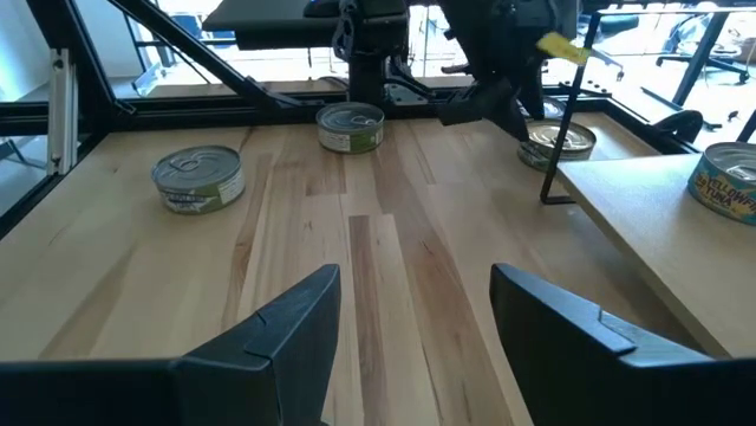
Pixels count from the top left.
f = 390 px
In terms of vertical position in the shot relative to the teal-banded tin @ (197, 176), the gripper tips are further down.
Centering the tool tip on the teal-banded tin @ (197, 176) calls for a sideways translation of 8 inches left.
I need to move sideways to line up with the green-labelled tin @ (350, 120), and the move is 2 inches left.
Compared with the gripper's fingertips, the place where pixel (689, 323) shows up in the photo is lower.
